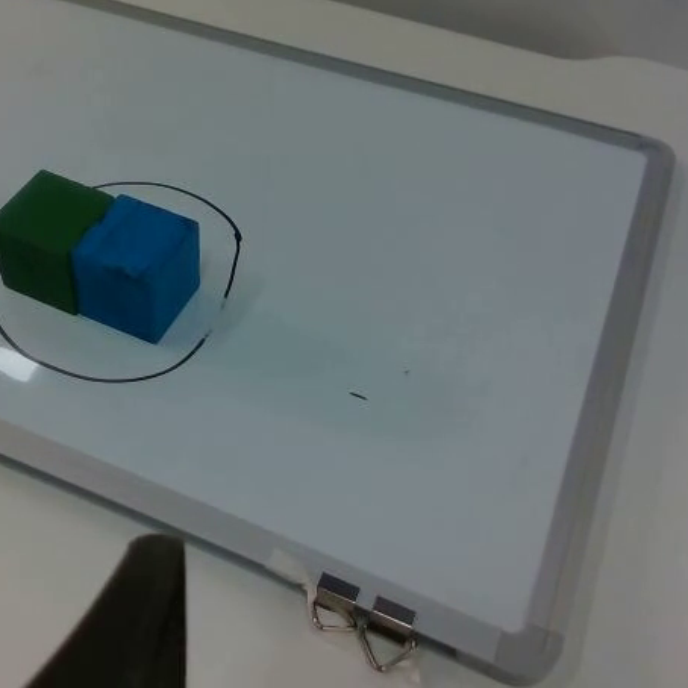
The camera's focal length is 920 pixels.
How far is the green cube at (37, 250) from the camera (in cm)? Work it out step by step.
True span ≈ 6.7 cm
Opposite edges: (24, 292), (62, 177)
Span in the image = √((62 - 24)² + (292 - 177)²) = 121 px
Depth = focal length · true span / span in the image = 920 · 6.7 / 121 = 50.9 cm
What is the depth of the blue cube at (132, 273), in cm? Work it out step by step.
True span ≈ 6.9 cm
Opposite edges: (111, 327), (159, 207)
Span in the image = √((159 - 111)² + (327 - 207)²) = 129 px
Depth = focal length · true span / span in the image = 920 · 6.9 / 129 = 49.2 cm
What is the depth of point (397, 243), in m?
0.554
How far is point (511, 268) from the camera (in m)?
0.541
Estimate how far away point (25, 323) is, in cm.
50.9
